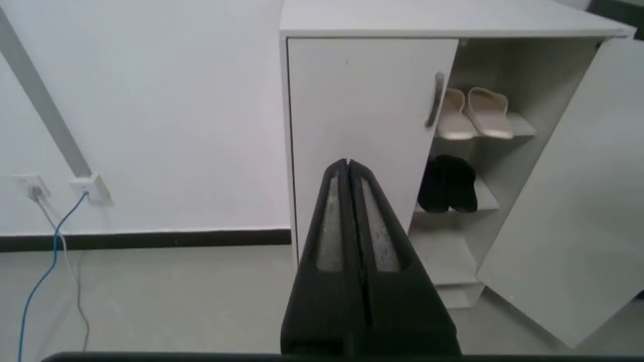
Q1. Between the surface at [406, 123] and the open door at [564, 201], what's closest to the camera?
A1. the surface at [406, 123]

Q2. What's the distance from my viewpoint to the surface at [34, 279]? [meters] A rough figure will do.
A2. 1.03 meters

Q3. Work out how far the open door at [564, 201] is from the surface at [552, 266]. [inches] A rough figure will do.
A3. 7 inches

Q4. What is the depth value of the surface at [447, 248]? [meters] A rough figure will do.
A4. 0.97 meters

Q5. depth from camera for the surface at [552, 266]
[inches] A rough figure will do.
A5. 28 inches

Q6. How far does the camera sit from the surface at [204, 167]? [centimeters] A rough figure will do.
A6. 93 centimeters

